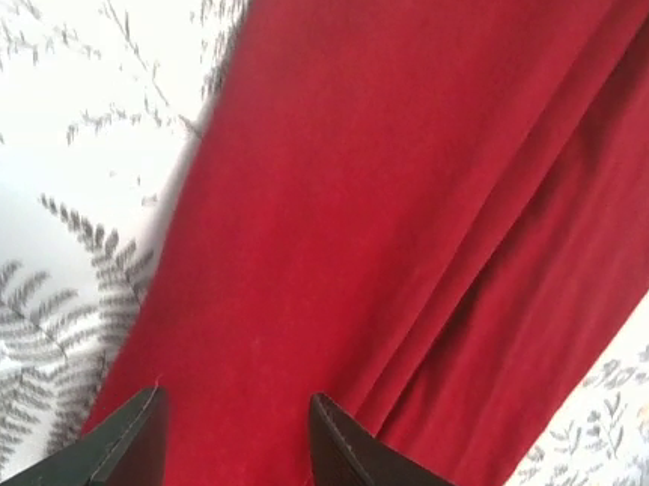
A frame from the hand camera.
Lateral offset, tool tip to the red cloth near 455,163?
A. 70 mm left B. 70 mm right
B.

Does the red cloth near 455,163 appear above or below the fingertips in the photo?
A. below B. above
B.

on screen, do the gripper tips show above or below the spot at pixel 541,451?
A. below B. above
B.

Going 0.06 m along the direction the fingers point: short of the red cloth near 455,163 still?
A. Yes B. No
A.

